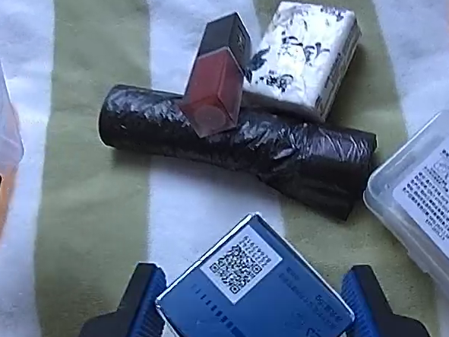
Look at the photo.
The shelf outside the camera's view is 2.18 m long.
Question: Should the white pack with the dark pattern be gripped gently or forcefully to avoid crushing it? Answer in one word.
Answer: Gently

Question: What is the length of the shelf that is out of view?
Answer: 2.18 m

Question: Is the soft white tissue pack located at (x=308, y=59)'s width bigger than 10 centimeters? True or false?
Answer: False

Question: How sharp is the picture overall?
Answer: The picture is slightly soft, and the small print is hard to read.

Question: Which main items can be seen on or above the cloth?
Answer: Black roll, red-and-black tube, white patterned pack, blue box, clear plastic case

